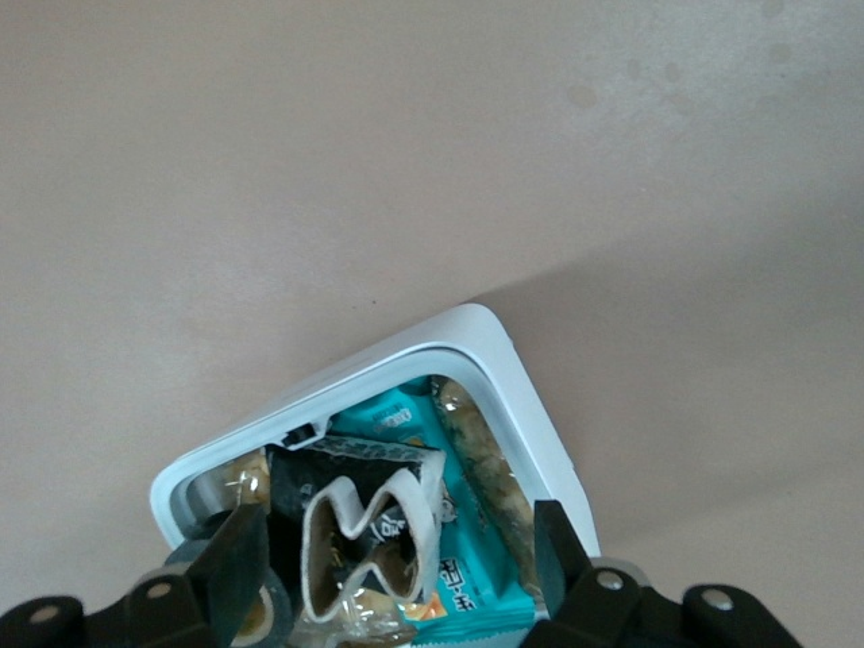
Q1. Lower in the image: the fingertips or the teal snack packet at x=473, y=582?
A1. The teal snack packet at x=473, y=582 is lower in the image.

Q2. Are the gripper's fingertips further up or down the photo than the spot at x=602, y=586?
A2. In the photo, the gripper's fingertips appear further up.

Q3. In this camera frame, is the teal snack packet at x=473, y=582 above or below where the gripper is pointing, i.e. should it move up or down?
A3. It has to go down to point at the teal snack packet at x=473, y=582.

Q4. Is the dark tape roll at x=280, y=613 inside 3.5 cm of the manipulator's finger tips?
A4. no

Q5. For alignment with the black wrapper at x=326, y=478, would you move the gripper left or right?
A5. My answer: left.

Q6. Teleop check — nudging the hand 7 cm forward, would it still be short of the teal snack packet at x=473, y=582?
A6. no

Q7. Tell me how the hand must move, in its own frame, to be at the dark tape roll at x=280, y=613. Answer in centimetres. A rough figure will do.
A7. The hand-frame displacement from the fingertips to the dark tape roll at x=280, y=613 is 5 cm left, 5 cm down and 3 cm forward.

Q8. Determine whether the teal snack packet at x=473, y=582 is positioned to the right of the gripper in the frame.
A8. yes

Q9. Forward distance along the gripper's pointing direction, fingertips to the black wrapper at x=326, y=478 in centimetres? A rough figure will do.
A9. Still 4 cm.

